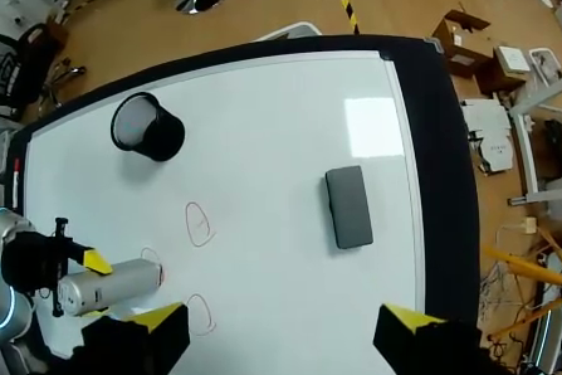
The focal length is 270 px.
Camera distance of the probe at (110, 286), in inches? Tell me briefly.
The probe at (110, 286) has a depth from the camera of 10.7 inches.
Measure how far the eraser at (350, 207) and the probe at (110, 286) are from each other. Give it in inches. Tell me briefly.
The probe at (110, 286) lies at a distance from the eraser at (350, 207) of about 13.0 inches.
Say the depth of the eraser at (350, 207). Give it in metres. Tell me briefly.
From where the picture was taken, the eraser at (350, 207) is about 0.349 metres away.
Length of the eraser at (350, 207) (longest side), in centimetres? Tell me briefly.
Lengthwise, the eraser at (350, 207) comes in at around 10.9 centimetres.
